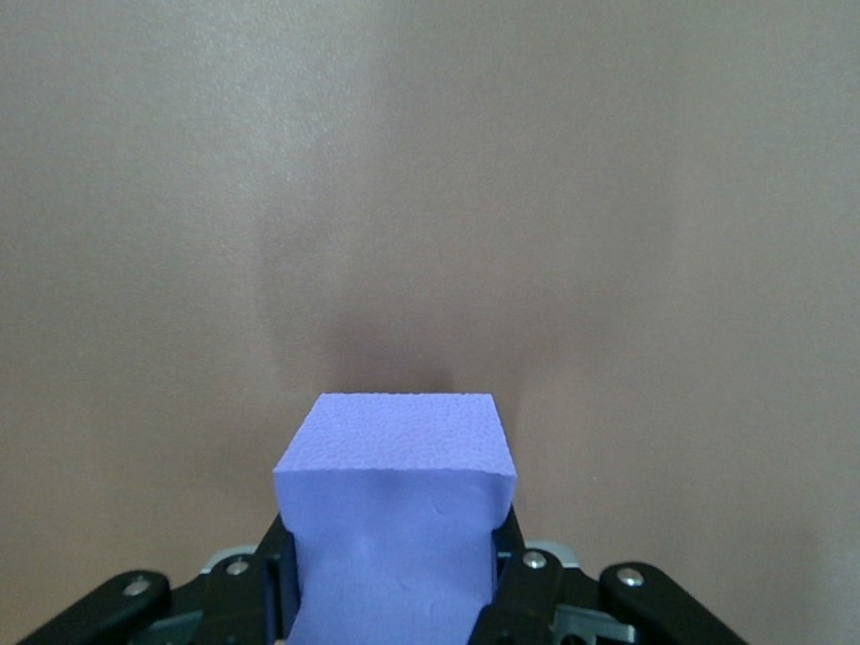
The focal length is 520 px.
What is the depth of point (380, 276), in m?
0.19
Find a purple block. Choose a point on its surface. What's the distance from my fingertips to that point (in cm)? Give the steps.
Where the fingertips would meet: pixel (398, 514), depth ≈ 16.4 cm
Purple block: pixel (395, 483), depth ≈ 12.8 cm
Forward = object depth - fingertip depth = 12.8 - 16.4 = -3.6 cm
Right of the fingertips ≈ 0.2 cm
Down from the fingertips ≈ -2.1 cm
Straight-line distance = √(forward² + right² + down²) = √((-3.6)² + 0.2² + (-2.1)²) = 4.2 cm
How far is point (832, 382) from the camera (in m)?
0.20
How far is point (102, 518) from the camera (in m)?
0.19
